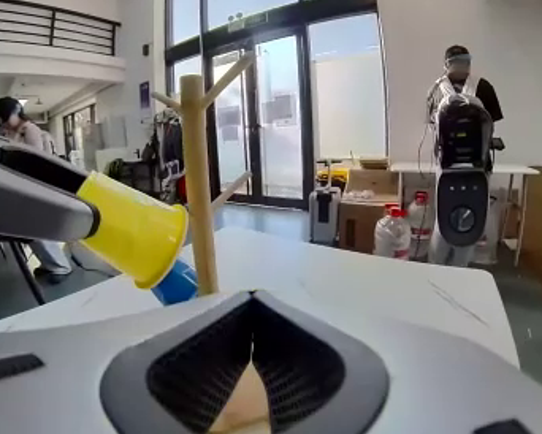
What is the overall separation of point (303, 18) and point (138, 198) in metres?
3.28

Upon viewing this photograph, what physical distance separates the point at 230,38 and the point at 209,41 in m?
0.41

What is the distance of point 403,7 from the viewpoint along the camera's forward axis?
1699mm

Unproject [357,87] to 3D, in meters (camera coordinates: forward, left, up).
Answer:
(2.431, -1.029, 1.451)

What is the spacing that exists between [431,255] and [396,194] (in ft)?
2.14

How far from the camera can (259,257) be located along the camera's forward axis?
588mm

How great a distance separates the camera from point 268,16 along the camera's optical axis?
2.46m

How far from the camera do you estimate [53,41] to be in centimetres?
244.9

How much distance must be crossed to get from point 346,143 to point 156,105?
3.14 metres

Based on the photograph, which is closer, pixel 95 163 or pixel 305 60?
pixel 305 60

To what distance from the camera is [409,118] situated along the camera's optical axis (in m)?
2.10

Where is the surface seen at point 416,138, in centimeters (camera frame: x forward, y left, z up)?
(214.0, -147.7, 73.2)

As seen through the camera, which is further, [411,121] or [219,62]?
[219,62]

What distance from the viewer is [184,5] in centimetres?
295.6

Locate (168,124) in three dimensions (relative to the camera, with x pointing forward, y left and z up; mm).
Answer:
(3293, 1580, 1388)

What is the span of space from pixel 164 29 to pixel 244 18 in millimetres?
1790

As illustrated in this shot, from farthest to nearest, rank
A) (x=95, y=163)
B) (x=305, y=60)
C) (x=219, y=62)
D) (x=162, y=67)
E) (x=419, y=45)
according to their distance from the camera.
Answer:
1. (x=95, y=163)
2. (x=162, y=67)
3. (x=219, y=62)
4. (x=305, y=60)
5. (x=419, y=45)

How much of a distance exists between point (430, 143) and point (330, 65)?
1.46 meters

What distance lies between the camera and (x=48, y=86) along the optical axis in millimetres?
3238

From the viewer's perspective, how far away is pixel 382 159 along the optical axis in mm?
2145

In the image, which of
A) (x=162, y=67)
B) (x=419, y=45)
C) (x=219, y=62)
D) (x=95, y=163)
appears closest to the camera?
(x=419, y=45)

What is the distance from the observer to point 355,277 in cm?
48.1

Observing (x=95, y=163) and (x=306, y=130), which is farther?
(x=95, y=163)
